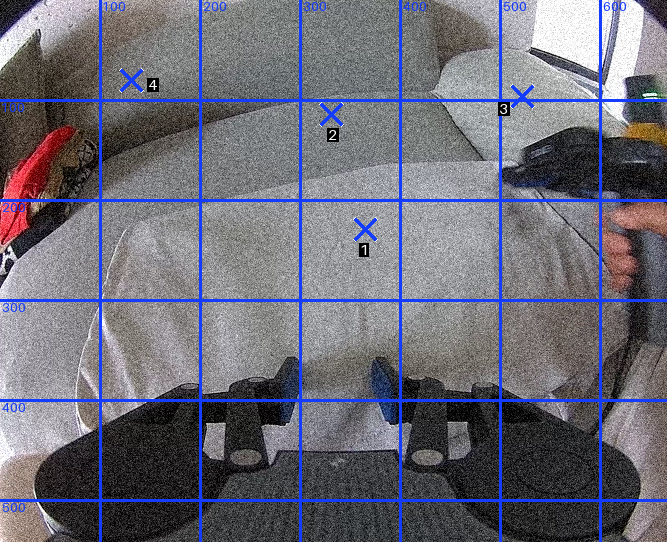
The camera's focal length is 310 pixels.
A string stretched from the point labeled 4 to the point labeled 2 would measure 43.9cm.
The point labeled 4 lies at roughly 40.9cm from the camera.
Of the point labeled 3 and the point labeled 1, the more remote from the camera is the point labeled 3.
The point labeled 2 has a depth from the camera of 40.2cm.
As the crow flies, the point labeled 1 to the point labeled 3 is 35.7cm.
